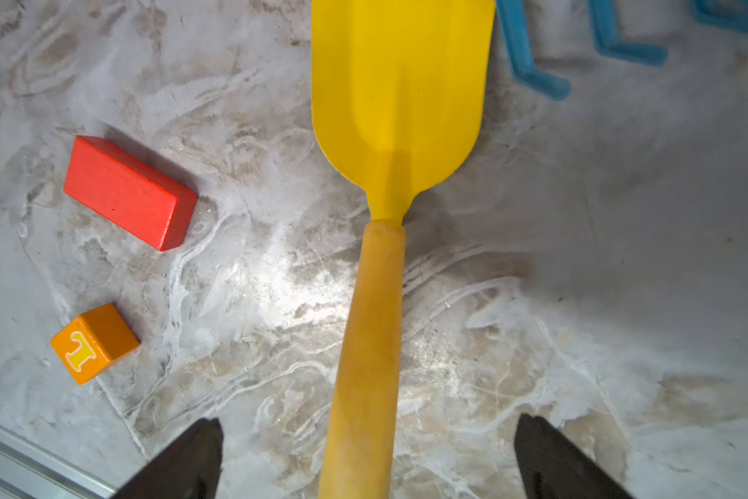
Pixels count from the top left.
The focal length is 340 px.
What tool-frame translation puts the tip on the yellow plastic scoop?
Right: 1cm, up: 11cm, forward: 10cm
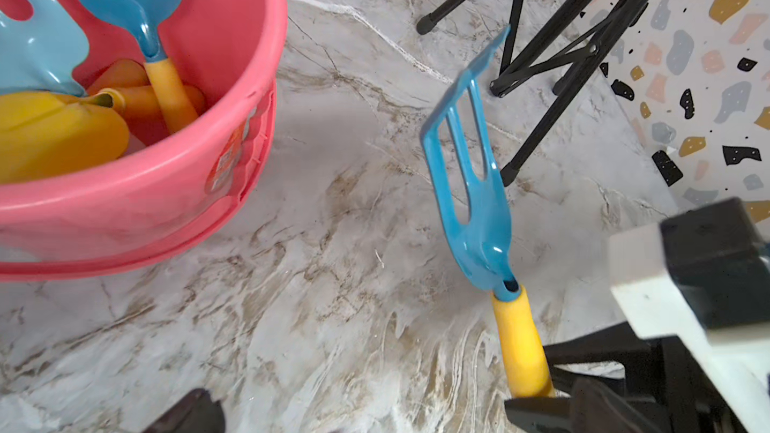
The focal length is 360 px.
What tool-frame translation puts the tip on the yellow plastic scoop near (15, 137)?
Left: 17cm, up: 4cm, forward: 9cm
